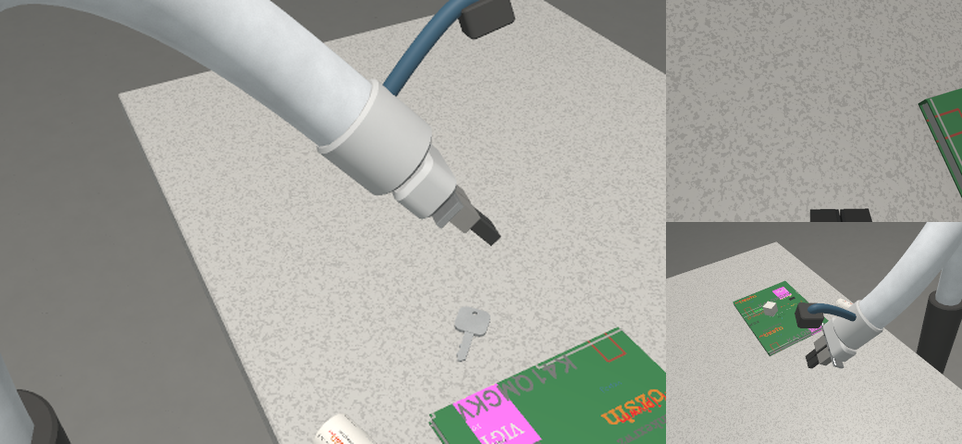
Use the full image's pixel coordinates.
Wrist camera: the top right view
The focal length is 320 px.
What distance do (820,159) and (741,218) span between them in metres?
0.06

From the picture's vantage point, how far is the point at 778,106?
0.21 meters

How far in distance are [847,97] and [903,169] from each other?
62mm

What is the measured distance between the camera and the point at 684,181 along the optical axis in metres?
0.18

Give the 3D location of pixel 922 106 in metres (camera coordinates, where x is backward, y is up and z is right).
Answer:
(-0.240, 0.004, 0.080)

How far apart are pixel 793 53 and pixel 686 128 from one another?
0.290 feet

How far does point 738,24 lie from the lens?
0.22 meters

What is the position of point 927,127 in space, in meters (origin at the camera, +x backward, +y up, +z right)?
(-0.237, -0.012, 0.083)

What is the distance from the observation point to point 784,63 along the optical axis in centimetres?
22.2

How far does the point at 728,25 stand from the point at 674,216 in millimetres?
127

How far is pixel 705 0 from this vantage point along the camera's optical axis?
0.22m

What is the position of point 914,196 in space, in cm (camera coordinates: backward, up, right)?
(-21.6, -5.7, 6.6)

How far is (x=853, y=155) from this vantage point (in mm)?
213

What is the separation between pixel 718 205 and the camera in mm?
180

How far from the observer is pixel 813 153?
206 mm

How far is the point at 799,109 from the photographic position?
214mm
